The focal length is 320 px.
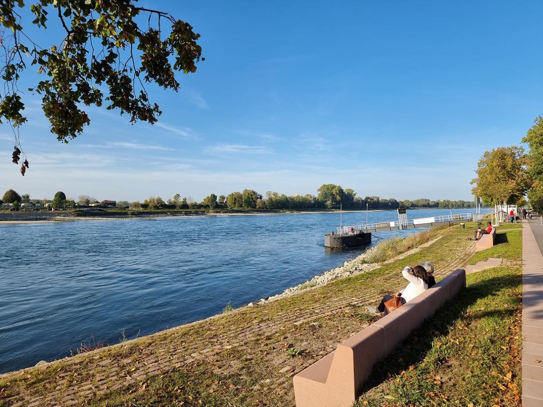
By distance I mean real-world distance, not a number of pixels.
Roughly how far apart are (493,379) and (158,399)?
4.23 m

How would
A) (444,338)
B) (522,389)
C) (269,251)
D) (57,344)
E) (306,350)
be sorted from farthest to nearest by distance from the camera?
1. (269,251)
2. (57,344)
3. (306,350)
4. (444,338)
5. (522,389)

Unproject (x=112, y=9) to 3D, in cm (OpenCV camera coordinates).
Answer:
(-164, -200, 325)

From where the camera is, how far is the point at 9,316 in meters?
13.0

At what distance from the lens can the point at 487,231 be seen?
57.4ft

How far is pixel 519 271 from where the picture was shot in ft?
29.7

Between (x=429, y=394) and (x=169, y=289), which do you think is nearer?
(x=429, y=394)

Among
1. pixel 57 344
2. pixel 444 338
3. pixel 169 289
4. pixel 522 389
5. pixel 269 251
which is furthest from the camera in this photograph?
pixel 269 251

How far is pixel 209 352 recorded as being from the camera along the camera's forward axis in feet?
19.9

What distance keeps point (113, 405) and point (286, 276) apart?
624 inches

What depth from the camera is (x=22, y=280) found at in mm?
19484

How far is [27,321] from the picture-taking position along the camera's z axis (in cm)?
1230

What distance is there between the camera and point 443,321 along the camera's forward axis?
5.32 meters

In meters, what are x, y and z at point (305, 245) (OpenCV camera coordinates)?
(3.92, 4.89, 36.44)

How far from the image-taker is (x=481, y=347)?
4.34 meters

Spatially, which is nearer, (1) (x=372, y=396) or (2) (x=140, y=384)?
(1) (x=372, y=396)

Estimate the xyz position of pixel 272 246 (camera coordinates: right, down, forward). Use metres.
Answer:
(0.07, 4.81, 35.09)

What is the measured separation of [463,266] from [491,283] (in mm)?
5560

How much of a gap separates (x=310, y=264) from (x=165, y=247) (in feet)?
58.5

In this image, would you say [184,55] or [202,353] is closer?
[184,55]

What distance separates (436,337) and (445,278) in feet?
7.59

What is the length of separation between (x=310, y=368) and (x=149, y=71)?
426cm

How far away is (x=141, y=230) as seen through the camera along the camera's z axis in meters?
59.4
